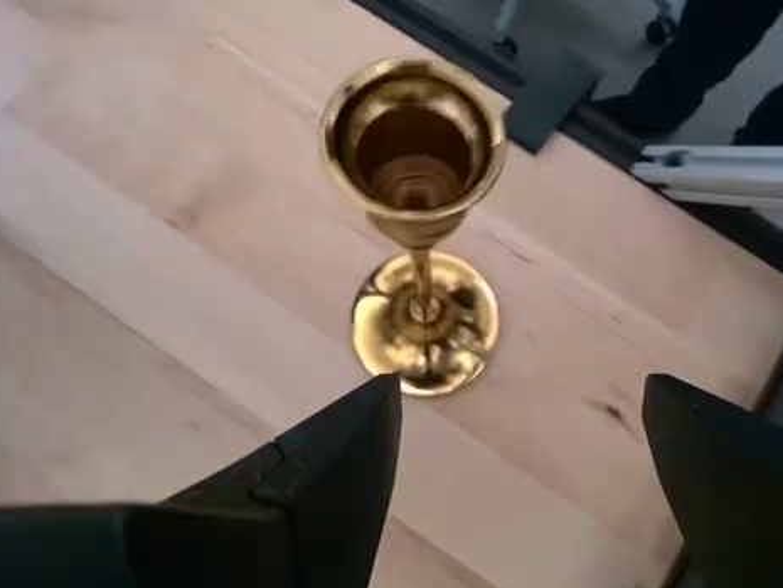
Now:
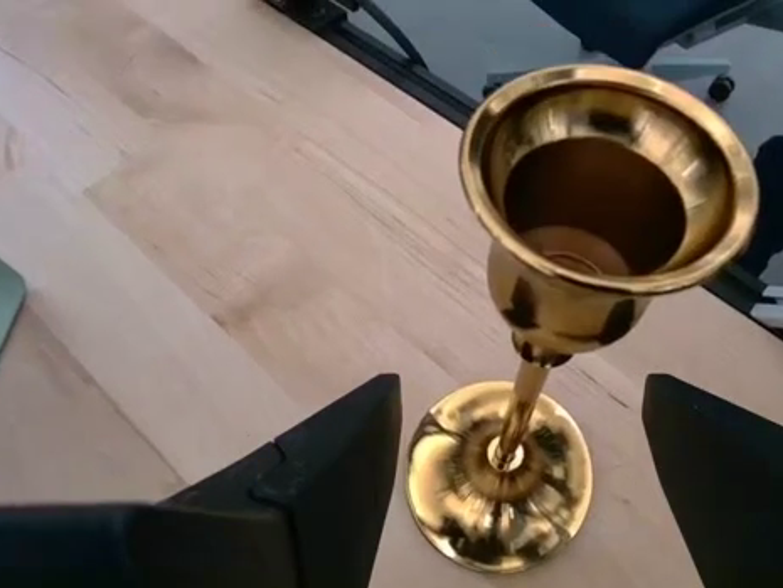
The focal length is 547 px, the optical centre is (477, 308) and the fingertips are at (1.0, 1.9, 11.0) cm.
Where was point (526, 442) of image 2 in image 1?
[442, 298]
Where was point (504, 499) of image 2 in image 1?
[430, 341]
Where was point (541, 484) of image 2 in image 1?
[456, 326]
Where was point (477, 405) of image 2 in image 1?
[406, 270]
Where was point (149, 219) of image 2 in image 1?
[77, 132]
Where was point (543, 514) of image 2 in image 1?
[461, 347]
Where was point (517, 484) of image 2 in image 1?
[438, 329]
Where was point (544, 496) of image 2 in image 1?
[460, 334]
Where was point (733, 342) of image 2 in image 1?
[616, 198]
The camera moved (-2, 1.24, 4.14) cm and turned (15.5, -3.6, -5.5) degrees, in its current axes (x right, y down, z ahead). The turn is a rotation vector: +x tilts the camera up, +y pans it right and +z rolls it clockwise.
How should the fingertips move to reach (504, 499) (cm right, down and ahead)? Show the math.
Same point in image 1: (430, 341)
Lens distortion: small
Without the rotation = (430, 341) rotated by (-15.5, 3.6, 5.5) degrees = (453, 492)
Parallax in x = 453 - 504 = -51 px
Pixels from centre = 453 - 477 = -24 px
Depth = (focal length · move right - pixels from centre · move ahead) / parallax = (547 · (-2) - (-24) · 4.14) / (-51) = (-1094 - (-99.36)) / (-51) = -994.64 / (-51) = 19.5 cm
Right of the camera = (x - centre x) · depth / focal length = (504 - 477) · 19.5 / 547 = 1.0 cm
Down from the camera = (y - centre y) · depth / focal length = (499 - 308) · 19.5 / 547 = 6.8 cm
Offset = (right, down, depth) - fingertips = (1.0, 6.8, 19.5) - (1.0, 1.9, 11.0) = (0.0, 4.9, 8.5) cm
Between the fingers? no
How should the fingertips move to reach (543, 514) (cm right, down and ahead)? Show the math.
Same point in image 1: (461, 347)
Lens distortion: small
Without the rotation = (461, 347) rotated by (-15.5, 3.6, 5.5) degrees = (484, 502)
Parallax in x = 484 - 543 = -59 px
Pixels from centre = 484 - 477 = 7 px
Depth = (focal length · move right - pixels from centre · move ahead) / parallax = (547 · (-2) - 7 · 4.14) / (-59) = (-1094 - 28.98) / (-59) = -1122.98 / (-59) = 19.0 cm
Right of the camera = (x - centre x) · depth / focal length = (543 - 477) · 19.0 / 547 = 2.3 cm
Down from the camera = (y - centre y) · depth / focal length = (514 - 308) · 19.0 / 547 = 7.2 cm
Offset = (right, down, depth) - fingertips = (2.3, 7.2, 19.0) - (1.0, 1.9, 11.0) = (1.3, 5.3, 8.0) cm
Between the fingers? no
